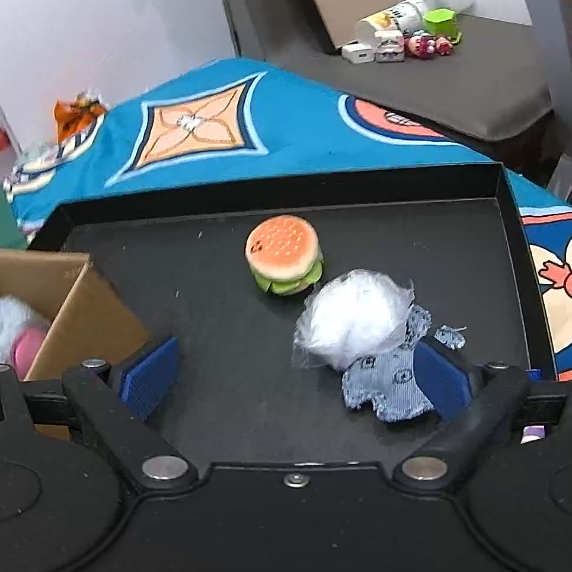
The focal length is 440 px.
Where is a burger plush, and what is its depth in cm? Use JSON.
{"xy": [284, 258], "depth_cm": 28.8}
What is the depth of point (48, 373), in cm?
17.9
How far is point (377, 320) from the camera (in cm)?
23.1
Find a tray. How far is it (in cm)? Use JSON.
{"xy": [443, 229], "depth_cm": 31.3}
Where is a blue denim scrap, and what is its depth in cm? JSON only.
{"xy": [380, 379], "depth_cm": 22.7}
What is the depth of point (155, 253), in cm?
36.4
